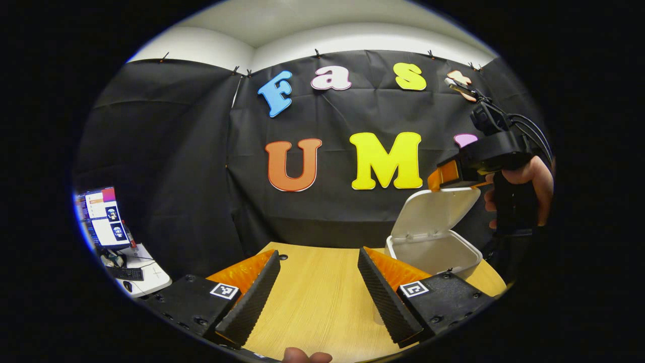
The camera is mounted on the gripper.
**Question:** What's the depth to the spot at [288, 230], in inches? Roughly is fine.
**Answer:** 31 in.

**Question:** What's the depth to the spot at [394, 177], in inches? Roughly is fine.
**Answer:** 27 in.

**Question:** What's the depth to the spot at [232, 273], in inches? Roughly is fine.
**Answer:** 3 in.

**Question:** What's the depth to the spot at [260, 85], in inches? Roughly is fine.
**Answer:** 29 in.

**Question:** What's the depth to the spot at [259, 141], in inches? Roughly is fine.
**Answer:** 30 in.

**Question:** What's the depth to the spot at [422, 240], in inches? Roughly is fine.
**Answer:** 12 in.

